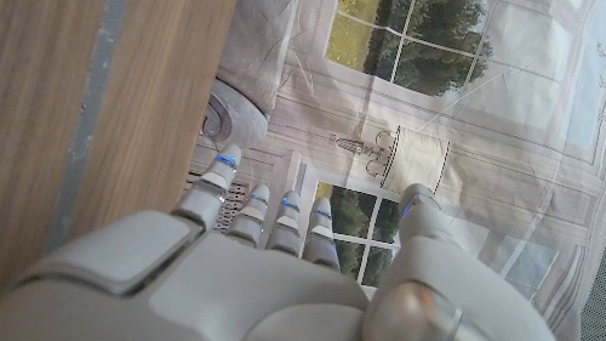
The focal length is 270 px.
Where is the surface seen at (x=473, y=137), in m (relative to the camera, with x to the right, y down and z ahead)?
(0.315, -0.055, 0.485)

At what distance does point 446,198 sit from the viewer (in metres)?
0.511

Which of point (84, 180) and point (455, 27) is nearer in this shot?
point (84, 180)

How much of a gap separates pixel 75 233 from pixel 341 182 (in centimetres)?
37.9

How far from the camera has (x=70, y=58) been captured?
0.157 metres

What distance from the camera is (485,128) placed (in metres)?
0.477

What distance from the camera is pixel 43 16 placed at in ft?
0.444

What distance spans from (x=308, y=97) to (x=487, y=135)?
13.04 inches

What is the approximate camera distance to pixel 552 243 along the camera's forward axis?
19.59 inches

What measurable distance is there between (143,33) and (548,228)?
0.687 meters

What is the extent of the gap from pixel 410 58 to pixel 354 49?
101 mm

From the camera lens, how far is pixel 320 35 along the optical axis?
18.25 inches

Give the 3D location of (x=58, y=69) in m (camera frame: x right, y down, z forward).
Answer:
(-0.127, -0.048, 0.151)

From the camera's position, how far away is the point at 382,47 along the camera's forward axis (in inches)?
18.61

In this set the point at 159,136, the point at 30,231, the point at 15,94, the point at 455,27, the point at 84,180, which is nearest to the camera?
the point at 15,94

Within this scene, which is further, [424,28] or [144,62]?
[424,28]

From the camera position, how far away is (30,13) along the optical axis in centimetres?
13.0

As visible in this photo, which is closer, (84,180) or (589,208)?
(84,180)

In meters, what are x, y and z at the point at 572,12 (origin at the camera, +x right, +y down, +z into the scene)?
(0.462, -0.248, 0.454)

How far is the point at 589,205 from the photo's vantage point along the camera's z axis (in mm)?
502

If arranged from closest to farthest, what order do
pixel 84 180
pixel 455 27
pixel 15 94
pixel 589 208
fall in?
pixel 15 94 → pixel 84 180 → pixel 455 27 → pixel 589 208

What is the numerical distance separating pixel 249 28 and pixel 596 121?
2.179 ft

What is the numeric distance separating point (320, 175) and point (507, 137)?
0.342m
